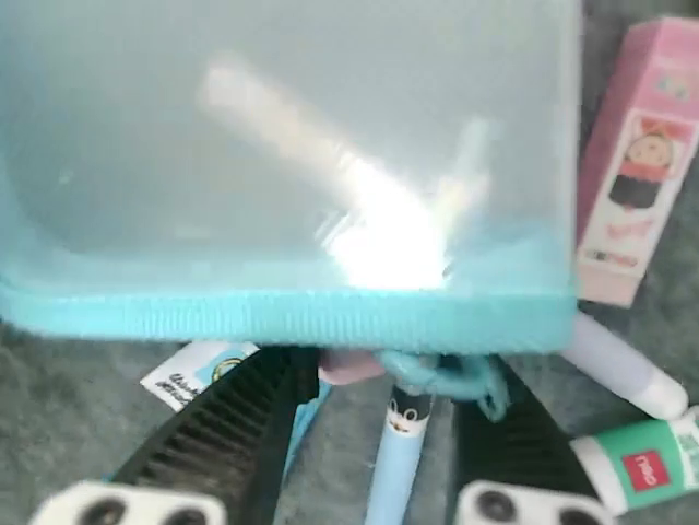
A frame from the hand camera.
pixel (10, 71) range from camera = 11.8 centimetres
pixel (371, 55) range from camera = 11.4 centimetres
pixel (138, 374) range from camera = 14.2 centimetres
